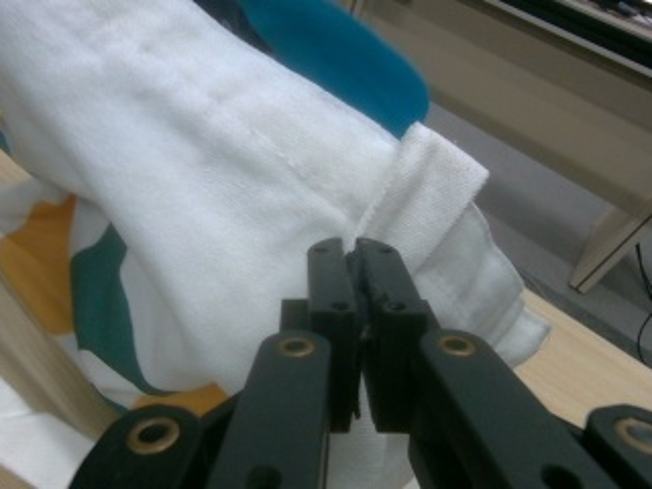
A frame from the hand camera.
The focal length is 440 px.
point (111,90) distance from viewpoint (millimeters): 143
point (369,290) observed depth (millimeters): 87
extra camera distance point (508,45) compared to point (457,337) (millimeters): 1231
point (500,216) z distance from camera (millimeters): 1696
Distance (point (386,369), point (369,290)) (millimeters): 16
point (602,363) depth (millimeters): 415
